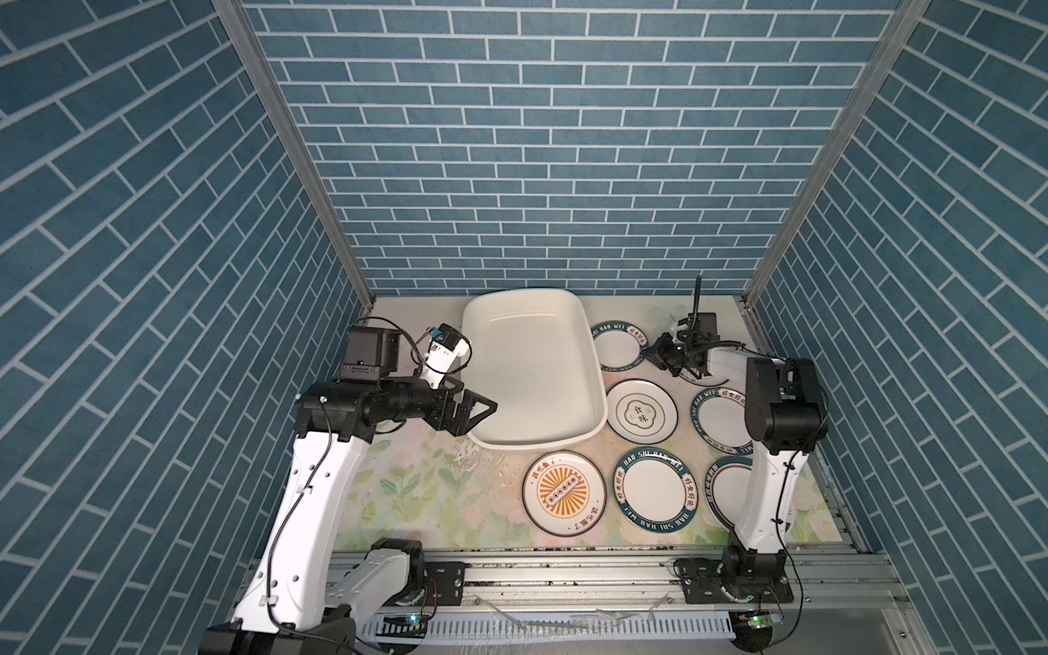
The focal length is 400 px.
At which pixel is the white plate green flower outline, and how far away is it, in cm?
(639, 410), 98.8 cm
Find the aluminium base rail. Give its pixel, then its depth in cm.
(851, 609), 76.2 cm
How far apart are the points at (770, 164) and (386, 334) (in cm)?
94.2
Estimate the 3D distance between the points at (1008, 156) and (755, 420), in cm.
52.0
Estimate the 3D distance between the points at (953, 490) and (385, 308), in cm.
132.8
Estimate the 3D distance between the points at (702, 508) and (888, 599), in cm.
34.7
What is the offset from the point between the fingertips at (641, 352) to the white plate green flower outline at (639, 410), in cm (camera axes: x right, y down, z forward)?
-2.4, 13.8, -8.3
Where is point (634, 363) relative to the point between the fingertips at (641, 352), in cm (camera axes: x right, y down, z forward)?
-2.4, 2.6, -2.2
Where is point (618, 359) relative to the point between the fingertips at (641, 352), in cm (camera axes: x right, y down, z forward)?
-5.9, 2.0, 1.1
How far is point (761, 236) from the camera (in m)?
1.110
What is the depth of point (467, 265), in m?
1.184
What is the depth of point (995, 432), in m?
0.596
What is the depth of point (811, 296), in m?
0.996
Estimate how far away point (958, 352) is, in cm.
64.8
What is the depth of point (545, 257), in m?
1.155
